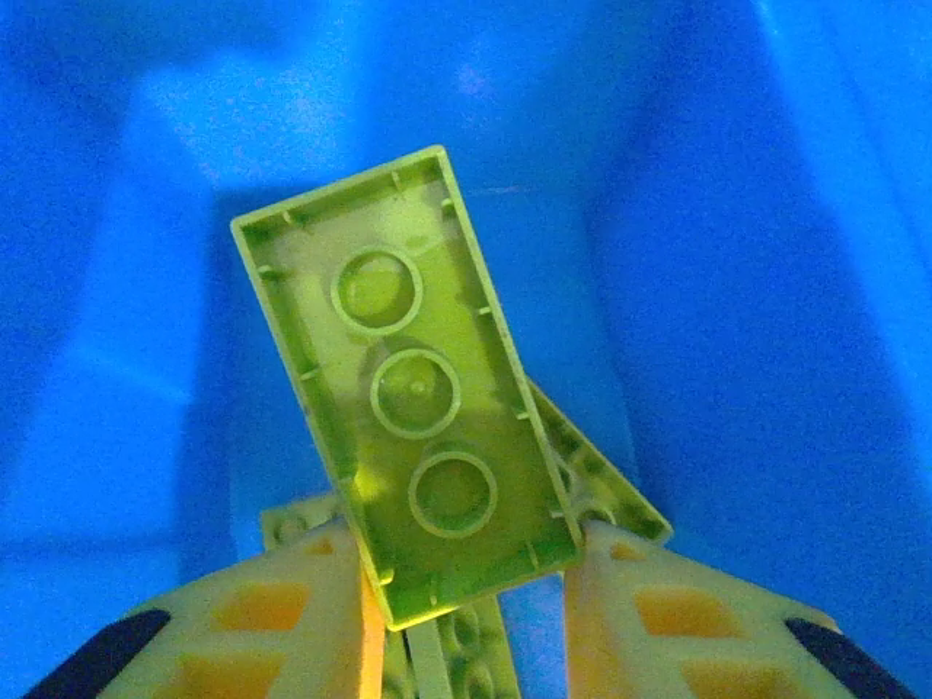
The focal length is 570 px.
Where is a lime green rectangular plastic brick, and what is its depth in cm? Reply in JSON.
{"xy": [367, 268], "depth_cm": 8.2}
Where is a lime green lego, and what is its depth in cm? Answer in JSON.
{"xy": [603, 495], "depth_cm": 15.9}
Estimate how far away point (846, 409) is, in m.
0.089
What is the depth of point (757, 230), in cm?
10.7
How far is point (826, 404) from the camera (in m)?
0.094
